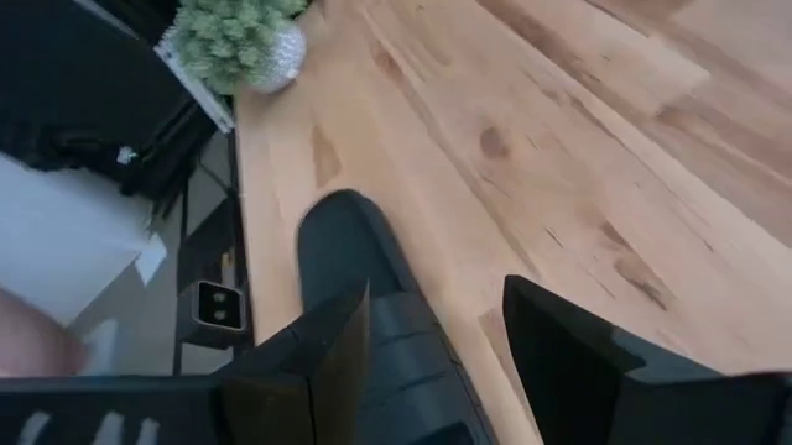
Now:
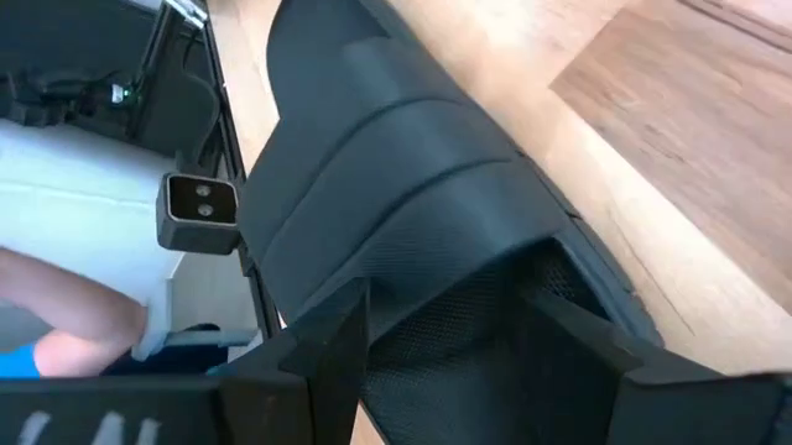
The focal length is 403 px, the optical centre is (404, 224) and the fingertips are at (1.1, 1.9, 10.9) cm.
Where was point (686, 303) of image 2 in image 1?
out of view
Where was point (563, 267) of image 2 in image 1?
[468, 437]
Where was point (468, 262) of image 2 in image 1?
[411, 437]
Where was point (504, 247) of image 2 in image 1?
[432, 429]
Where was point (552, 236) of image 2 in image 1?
[462, 421]
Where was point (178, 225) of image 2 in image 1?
[200, 326]
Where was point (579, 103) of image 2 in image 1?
[491, 336]
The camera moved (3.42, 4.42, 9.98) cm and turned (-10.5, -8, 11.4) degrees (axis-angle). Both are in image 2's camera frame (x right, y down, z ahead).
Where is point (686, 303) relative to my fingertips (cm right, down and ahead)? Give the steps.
Same point in image 1: out of view, so can't triangulate
Depth by eye: about 9.5 cm
Right of the camera = (x - centre x) * depth / focal length = (686 - 404) * 9.5 / 403 = 6.6 cm
Down from the camera = (y - centre y) * depth / focal length = (303 - 224) * 9.5 / 403 = 1.9 cm
From the fingertips = (right, down, depth) - fingertips = (6.6, 1.9, 9.5) - (1.1, 1.9, 10.9) = (5.5, 0.0, -1.4) cm
Between the fingers? no
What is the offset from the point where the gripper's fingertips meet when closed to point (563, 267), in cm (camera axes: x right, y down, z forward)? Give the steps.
Same point in image 1: (468, 437)
Lens distortion: small
With the camera's turn undone = (468, 437) rotated by (10.5, 8, -11.4) degrees = (553, 335)
Parallax in y = 335 - 267 = 68 px
Pixels from centre = 335 - 224 = 111 px
Depth = (focal length * move down - pixels from centre * move ahead) / parallax = (403 * 4.42 - 111 * 9.98) / 68 = (1781.26 - 1107.78) / 68 = 673.48 / 68 = 9.9 cm
Right of the camera = (x - centre x) * depth / focal length = (563 - 404) * 9.9 / 403 = 3.9 cm
Down from the camera = (y - centre y) * depth / focal length = (267 - 224) * 9.9 / 403 = 1.1 cm
From the fingertips = (right, down, depth) - fingertips = (3.9, 1.1, 9.9) - (1.1, 1.9, 10.9) = (2.8, -0.8, -1.0) cm
Between the fingers? maybe
